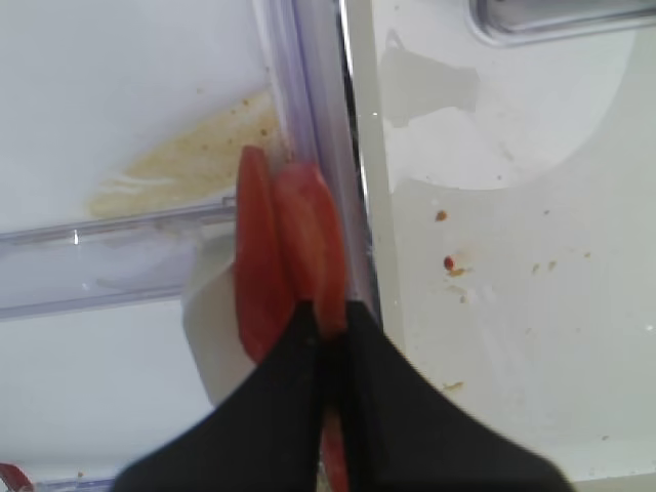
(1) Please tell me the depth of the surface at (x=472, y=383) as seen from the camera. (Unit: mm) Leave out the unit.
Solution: 212
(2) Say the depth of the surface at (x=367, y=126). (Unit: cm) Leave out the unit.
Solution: 15.9
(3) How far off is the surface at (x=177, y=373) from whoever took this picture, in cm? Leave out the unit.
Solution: 21.1
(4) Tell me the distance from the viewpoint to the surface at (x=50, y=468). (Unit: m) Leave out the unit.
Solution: 0.240
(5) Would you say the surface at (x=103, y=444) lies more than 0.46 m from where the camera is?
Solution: no
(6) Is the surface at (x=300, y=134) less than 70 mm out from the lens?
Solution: no
